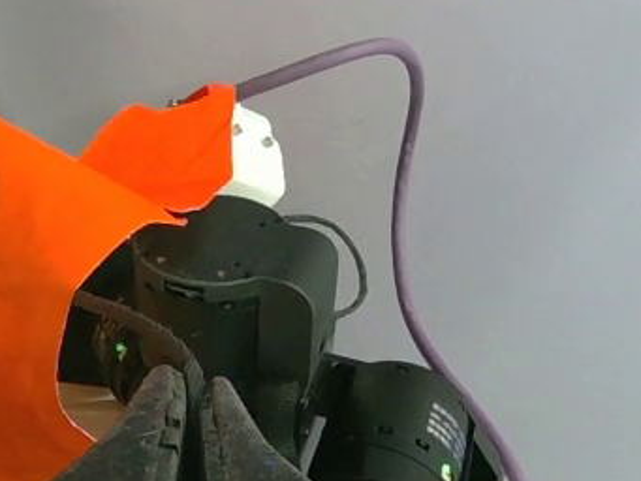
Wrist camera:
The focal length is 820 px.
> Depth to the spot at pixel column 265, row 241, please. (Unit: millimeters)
285 mm
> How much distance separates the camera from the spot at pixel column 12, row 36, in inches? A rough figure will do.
26 in
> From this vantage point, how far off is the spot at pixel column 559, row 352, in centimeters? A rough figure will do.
62 cm
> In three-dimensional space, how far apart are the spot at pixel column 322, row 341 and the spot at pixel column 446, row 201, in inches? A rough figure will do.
13 in
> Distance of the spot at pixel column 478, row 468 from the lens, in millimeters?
333 mm
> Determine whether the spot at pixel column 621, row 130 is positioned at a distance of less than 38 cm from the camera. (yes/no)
no
